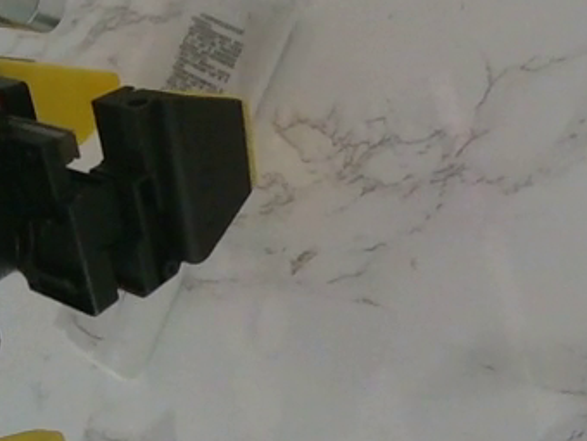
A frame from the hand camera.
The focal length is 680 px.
Determine whether the plastic bag near 204,54 is positioned at a distance of less than 20 cm from the camera.
no

i need the depth for the spot at pixel 52,357
(Unit: centimeters) A rough figure will do. Reply in plain English.
35 cm.

Tell me the distance between the spot at pixel 323,18 and the plastic bag near 204,54. (Unit: centimeters) A rough figure will do. Reply in plain English.
Looks like 5 cm.

